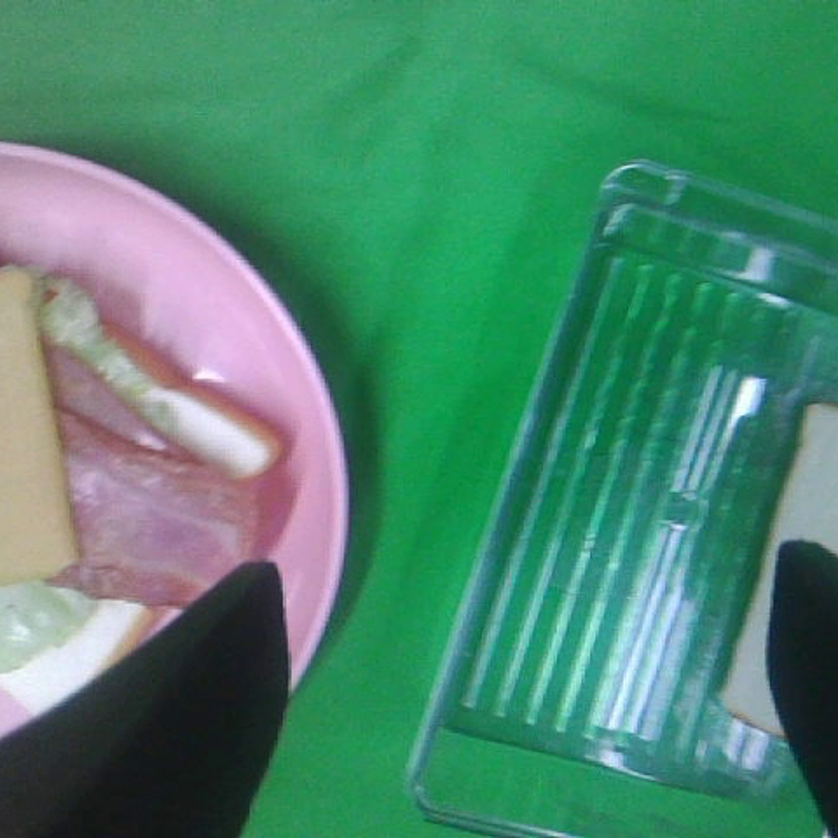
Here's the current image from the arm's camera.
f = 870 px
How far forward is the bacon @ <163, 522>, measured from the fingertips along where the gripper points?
124mm
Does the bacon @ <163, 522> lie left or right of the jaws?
left
